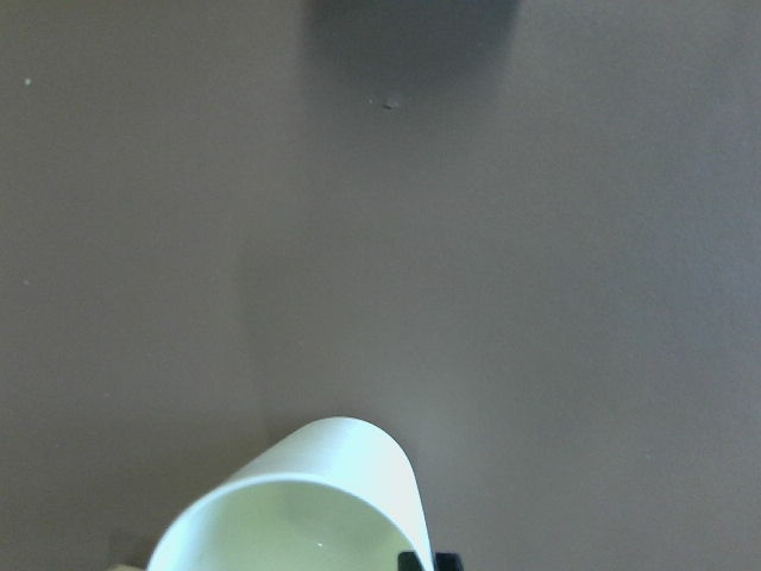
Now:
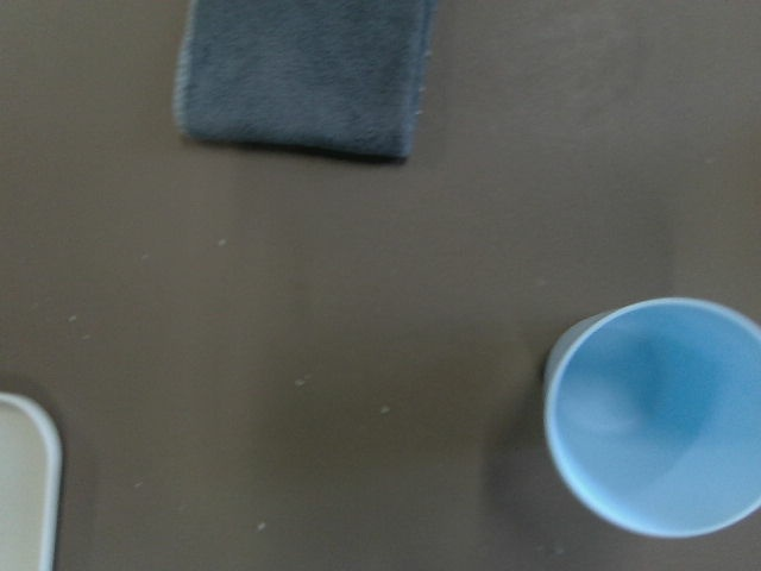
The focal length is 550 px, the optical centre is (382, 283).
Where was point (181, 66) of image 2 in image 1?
out of view
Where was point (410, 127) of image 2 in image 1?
out of view
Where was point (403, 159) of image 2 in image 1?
out of view
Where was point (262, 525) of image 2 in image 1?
[25, 85]
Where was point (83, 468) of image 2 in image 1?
out of view
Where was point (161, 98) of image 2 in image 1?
out of view
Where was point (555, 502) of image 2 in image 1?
[389, 46]
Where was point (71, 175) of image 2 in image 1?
out of view
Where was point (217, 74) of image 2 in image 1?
out of view
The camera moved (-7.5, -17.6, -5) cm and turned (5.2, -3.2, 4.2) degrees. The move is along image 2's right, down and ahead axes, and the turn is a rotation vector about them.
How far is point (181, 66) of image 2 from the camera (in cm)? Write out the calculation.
In image 1: out of view, so can't triangulate
Depth by eye ≈ 28.1 cm
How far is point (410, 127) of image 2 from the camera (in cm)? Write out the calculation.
In image 1: out of view, so can't triangulate
Depth by eye ≈ 26.9 cm
